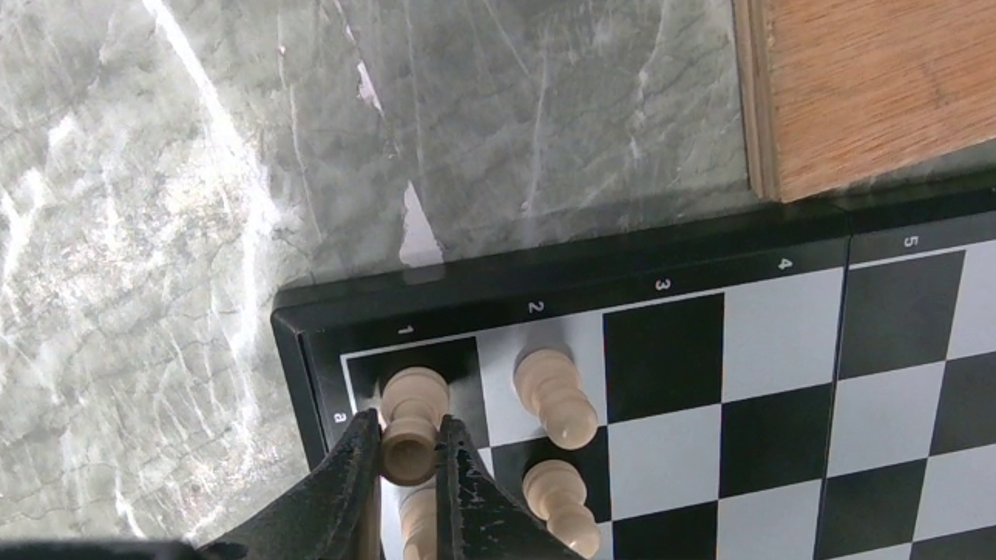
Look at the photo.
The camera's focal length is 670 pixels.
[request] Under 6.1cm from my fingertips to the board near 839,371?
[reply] no
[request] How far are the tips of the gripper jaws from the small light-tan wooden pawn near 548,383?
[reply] It's 3cm.
